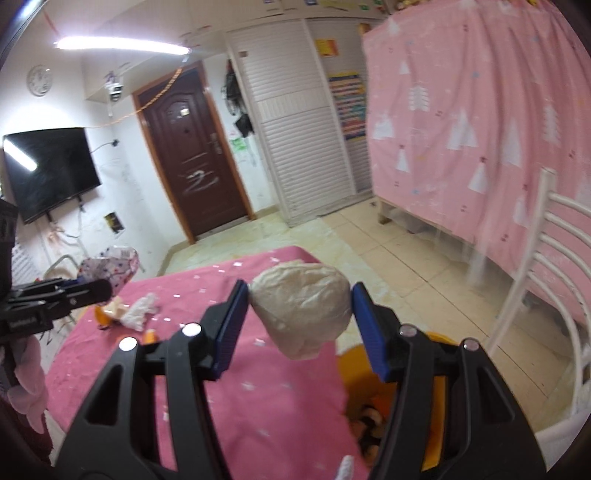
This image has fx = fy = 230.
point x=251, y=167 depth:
246.1 cm
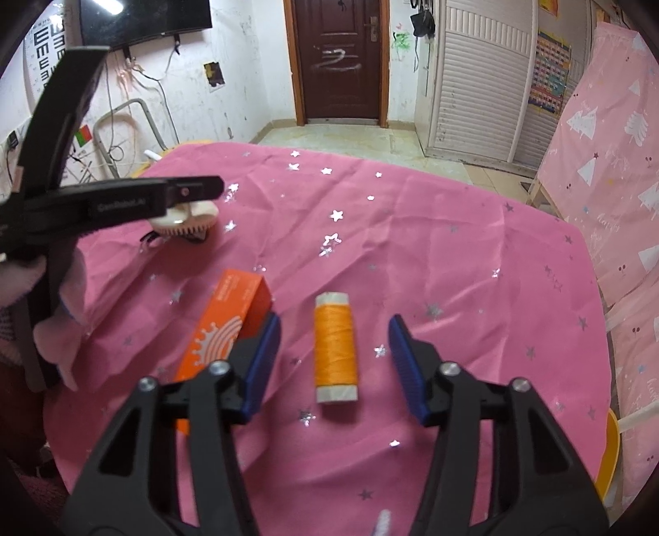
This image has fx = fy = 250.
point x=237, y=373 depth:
7.6 cm
